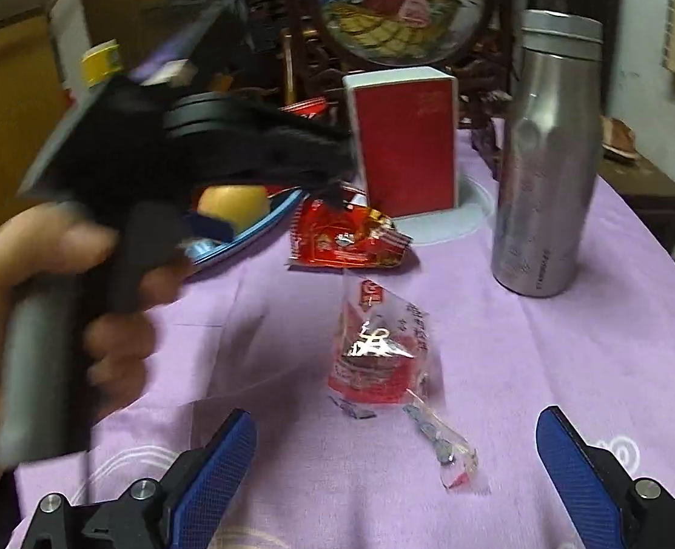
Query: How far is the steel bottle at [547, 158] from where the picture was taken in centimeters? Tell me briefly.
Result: I'd estimate 20.1 centimeters.
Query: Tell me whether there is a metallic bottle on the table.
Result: Yes, there is.
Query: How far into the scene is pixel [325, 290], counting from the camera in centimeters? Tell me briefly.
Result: 31.6 centimeters from the camera.
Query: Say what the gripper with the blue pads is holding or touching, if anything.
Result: Nothing; its jaws are open and empty.
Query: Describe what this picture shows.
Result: A table with a light purple cloth holds a metallic bottle, a red and white box, a red shiny packet, a clear and red wrapper and a blue-rimmed dish with a yellow fruit, while a hand holds a dark device on the left and two blue-padded gripper jaws show at the bottom.
